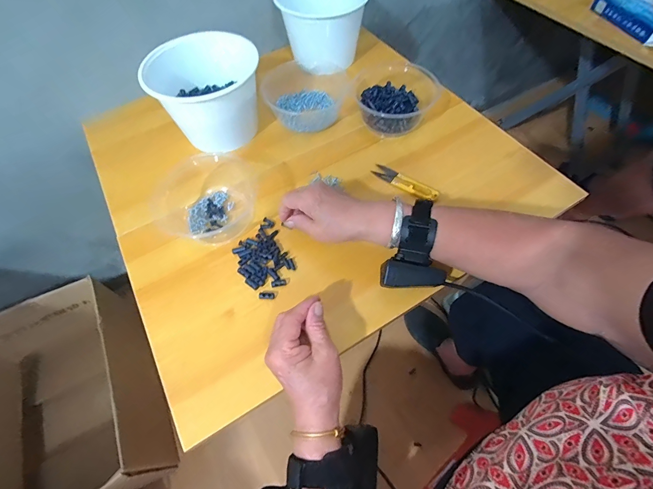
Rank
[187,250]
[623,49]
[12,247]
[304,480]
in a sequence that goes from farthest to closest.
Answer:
1. [12,247]
2. [623,49]
3. [187,250]
4. [304,480]

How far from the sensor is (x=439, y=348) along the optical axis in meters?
0.731

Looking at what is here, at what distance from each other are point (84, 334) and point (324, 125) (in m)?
0.754

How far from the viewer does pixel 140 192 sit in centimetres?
46.9

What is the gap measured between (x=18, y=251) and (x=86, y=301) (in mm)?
164

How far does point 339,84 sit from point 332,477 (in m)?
0.574

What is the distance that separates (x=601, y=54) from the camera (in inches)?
26.62

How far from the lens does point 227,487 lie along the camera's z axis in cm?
68.1

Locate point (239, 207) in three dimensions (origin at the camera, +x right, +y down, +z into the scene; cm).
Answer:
(-12.2, -5.2, 45.5)

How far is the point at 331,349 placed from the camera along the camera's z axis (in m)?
0.304

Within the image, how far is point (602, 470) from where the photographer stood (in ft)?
0.618

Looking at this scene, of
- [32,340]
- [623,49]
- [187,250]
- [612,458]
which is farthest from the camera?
[32,340]

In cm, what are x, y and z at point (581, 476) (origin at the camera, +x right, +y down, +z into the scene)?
(15.3, 13.9, 19.5)

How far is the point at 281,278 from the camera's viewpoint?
0.401 m

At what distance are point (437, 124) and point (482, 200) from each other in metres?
0.149

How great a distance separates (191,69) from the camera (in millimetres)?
509

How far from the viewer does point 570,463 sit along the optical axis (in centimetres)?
20.4

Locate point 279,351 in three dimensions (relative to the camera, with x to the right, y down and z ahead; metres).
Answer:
(-0.043, 0.097, 0.294)

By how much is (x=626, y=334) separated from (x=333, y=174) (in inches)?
14.57

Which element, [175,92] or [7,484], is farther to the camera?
[7,484]

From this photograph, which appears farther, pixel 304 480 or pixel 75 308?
pixel 75 308

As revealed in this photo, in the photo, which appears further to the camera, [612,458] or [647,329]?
[647,329]

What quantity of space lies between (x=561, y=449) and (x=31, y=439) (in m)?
0.964
